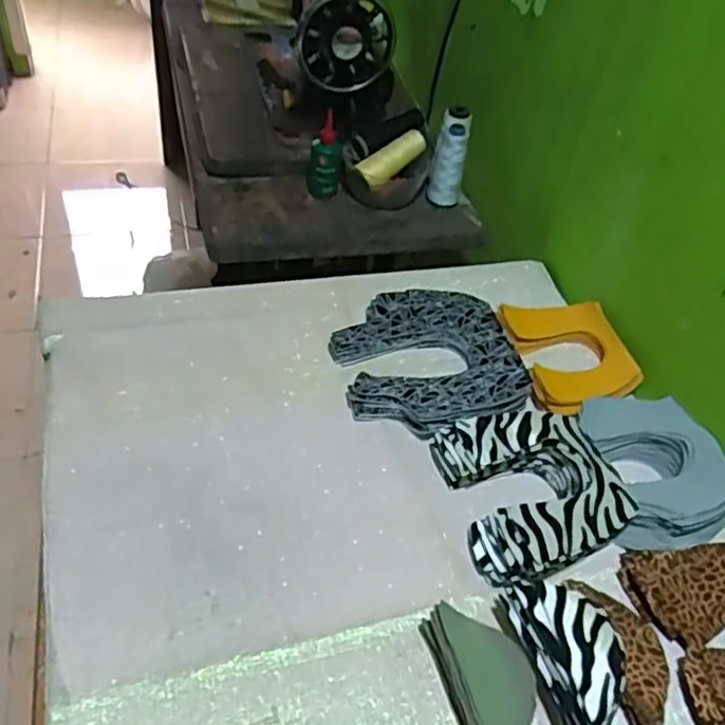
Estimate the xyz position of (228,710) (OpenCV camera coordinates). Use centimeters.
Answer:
(-9.6, 24.9, 50.1)

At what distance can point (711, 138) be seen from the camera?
637 millimetres

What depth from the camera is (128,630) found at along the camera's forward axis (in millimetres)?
530

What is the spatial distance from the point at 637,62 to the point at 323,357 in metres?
0.437

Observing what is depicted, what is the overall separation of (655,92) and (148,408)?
23.23 inches

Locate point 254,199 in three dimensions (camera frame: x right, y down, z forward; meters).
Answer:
(-0.149, -0.225, 0.965)

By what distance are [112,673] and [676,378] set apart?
57.8cm

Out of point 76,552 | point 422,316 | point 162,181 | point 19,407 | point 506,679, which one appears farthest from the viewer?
point 162,181

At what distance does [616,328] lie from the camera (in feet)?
2.582

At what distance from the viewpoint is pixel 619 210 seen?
2.546 feet

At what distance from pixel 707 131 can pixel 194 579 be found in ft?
1.963

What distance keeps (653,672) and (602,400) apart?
0.884 feet

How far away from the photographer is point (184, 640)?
1.748 ft

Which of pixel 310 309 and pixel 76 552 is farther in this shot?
pixel 310 309

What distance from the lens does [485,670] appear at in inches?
19.33

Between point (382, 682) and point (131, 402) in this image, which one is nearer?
point (382, 682)

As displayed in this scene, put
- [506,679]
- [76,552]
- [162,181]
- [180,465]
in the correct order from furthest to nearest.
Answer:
[162,181] → [180,465] → [76,552] → [506,679]

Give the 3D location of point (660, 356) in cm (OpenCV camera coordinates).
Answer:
(31.1, -0.6, 73.1)

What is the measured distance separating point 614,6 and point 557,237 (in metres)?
0.271

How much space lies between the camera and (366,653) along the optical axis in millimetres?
539

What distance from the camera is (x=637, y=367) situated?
747 mm

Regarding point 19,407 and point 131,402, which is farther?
point 19,407

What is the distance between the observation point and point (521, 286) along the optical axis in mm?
873
